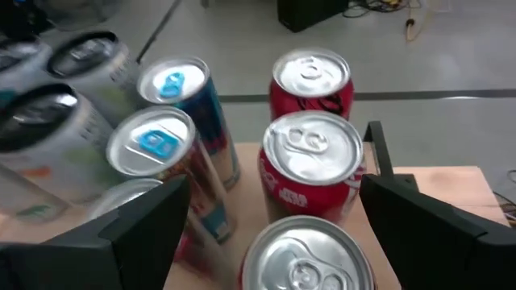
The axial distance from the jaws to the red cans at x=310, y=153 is 4cm.
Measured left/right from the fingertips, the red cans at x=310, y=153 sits 2cm right.
